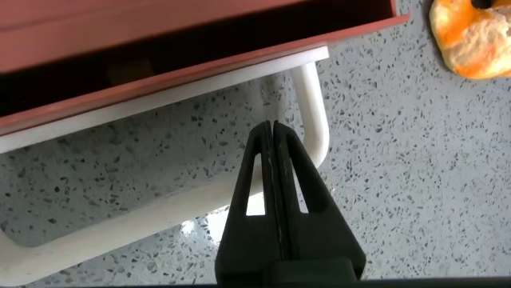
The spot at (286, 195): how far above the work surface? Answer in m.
0.076 metres.
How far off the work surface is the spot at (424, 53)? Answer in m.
0.000 metres.
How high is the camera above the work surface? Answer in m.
0.148 metres.
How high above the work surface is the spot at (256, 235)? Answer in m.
0.084 metres.
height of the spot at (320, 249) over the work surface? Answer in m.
0.094 metres.
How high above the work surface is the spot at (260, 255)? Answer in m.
0.090 metres.
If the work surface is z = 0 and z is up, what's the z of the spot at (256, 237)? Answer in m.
0.085 metres.
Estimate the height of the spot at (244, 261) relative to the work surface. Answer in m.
0.090 metres.
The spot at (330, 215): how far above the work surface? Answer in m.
0.085 metres.
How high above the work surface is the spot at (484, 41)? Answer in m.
0.024 metres.
